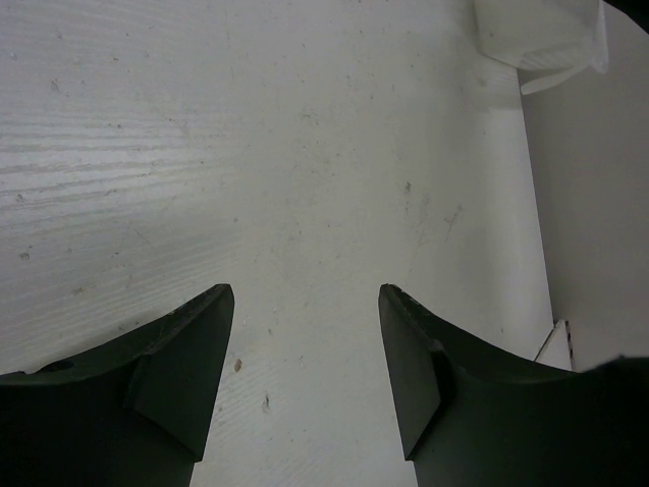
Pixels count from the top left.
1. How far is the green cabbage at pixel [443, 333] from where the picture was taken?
I don't see the green cabbage anywhere in the frame.
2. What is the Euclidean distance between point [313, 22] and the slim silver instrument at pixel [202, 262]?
This image doesn't seem to have a slim silver instrument in it.
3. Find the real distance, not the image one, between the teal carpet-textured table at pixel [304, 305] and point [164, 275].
I can't see the teal carpet-textured table here.
